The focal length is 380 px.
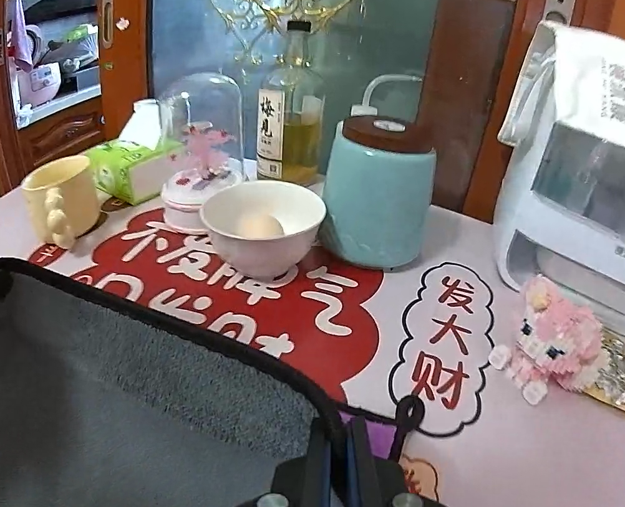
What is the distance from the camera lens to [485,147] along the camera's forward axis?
0.474m

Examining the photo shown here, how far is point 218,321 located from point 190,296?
0.044 metres

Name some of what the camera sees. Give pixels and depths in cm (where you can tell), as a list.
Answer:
- table [616, 492]: 17.7 cm
- grey towel [117, 398]
- teal jar [379, 199]: 33.6 cm
- white appliance [616, 212]: 27.9 cm
- yellow mug [61, 202]: 34.5 cm
- white bowl [264, 224]: 34.9 cm

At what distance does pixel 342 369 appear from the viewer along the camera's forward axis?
27.4 cm

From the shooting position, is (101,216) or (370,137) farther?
(101,216)

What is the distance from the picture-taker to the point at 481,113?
46.2 centimetres

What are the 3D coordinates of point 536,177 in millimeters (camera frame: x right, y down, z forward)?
(201, -78, 303)

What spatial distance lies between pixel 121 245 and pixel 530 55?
51.1 cm

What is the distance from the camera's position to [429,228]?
46.4cm

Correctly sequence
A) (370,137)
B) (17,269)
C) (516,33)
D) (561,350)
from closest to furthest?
(17,269) < (561,350) < (370,137) < (516,33)

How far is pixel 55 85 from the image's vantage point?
1.197 meters

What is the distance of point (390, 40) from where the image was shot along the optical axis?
0.469 meters

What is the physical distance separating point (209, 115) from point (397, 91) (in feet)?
0.787

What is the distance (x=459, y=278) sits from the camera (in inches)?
15.04

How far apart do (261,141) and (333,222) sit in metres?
0.202

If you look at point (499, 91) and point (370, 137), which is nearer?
point (370, 137)

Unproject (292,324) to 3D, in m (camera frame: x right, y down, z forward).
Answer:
(-0.017, 0.058, 0.311)

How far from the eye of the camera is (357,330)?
1.015 ft
